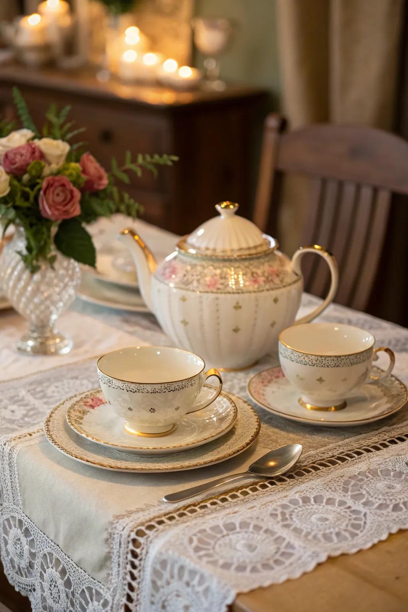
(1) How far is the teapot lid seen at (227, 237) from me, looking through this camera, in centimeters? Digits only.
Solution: 125
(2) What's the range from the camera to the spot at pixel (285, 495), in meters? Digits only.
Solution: 1.00
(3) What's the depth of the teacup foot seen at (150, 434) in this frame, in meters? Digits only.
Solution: 1.06
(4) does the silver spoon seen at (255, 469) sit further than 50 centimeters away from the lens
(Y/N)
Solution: Y.
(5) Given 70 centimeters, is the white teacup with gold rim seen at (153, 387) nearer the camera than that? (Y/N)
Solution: N.
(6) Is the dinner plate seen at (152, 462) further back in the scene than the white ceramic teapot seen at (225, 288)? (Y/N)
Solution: N.
